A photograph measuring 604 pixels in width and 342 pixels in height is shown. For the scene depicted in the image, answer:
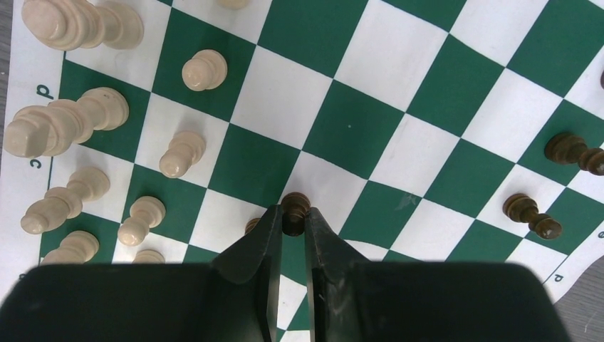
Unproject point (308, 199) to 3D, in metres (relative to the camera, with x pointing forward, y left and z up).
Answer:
(0.163, -0.005, -0.013)

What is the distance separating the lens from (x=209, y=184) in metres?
0.158

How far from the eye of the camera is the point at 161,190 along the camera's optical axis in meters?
0.157

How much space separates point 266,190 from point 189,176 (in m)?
0.039

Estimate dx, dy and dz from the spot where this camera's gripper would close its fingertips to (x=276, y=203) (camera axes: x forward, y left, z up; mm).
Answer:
(15, 9, 3)

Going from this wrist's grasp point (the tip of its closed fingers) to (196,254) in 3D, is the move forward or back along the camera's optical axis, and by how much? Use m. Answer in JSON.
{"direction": "forward", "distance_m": 0.025}

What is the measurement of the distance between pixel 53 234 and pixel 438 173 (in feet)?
0.683

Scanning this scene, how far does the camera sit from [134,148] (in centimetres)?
14.8

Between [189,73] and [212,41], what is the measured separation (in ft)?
0.094

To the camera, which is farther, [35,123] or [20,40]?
[20,40]

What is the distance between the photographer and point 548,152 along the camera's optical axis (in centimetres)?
16.0

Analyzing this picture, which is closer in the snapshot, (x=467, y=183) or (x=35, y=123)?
(x=35, y=123)

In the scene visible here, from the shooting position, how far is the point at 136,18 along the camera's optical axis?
123 mm

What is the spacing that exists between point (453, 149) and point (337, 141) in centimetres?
6.1

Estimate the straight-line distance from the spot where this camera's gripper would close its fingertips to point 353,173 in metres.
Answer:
0.038

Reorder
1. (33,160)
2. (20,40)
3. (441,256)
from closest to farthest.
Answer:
(20,40) → (33,160) → (441,256)

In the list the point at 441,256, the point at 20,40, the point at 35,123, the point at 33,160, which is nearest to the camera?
the point at 35,123

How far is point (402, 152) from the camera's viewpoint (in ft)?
0.513

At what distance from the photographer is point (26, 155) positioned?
0.092 meters

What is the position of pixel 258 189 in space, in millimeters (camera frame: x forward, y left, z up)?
(160, 20, -8)

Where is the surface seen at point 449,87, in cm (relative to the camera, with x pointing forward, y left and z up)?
(14.4, -7.1, 4.1)

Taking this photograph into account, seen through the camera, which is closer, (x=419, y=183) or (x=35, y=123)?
(x=35, y=123)

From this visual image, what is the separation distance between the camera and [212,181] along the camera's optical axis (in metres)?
0.157

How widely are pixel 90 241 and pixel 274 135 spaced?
4.48 inches

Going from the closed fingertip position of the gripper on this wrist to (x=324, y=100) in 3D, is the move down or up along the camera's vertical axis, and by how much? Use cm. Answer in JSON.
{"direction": "up", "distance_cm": 5.3}

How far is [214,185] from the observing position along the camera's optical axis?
0.518 feet
